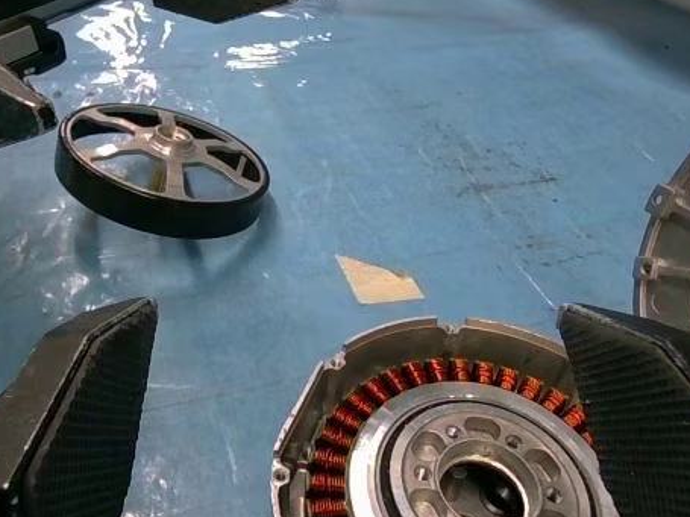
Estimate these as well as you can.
[INFO] estimated depth of the spoked rotor at [164, 169]: 22.2 centimeters.
[INFO] the small tan tape scrap at [376, 279] depth (from camera): 22.8 centimeters.
[INFO] extra depth of the spot at [176, 325] over the housing at [464, 485]: 5.5 centimeters.
[INFO] distance from the spot at [185, 455] to the housing at [464, 485]: 7.4 centimeters.
[INFO] farther target (the spot at [196, 358], the spot at [501, 514]): The spot at [196, 358].
